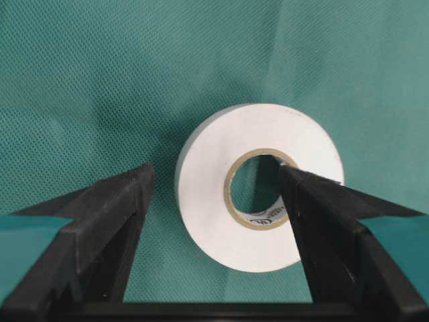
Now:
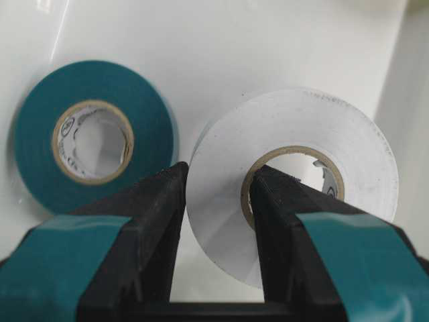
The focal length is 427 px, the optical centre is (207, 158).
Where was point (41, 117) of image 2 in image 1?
out of view
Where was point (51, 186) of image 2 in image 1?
out of view
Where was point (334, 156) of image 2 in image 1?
moved
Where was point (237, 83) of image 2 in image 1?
out of view
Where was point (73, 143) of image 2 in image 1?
out of view
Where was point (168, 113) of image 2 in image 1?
out of view
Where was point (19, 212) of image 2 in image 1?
out of view
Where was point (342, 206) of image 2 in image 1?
on the gripper
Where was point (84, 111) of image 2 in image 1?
out of view
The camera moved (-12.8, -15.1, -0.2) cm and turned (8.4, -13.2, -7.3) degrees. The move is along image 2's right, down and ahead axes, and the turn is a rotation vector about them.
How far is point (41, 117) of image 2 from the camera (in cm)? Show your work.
In image 1: out of view, so can't triangulate
Depth: about 18.7 cm
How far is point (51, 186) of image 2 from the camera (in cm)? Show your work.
In image 1: out of view, so can't triangulate
Depth: about 18.8 cm
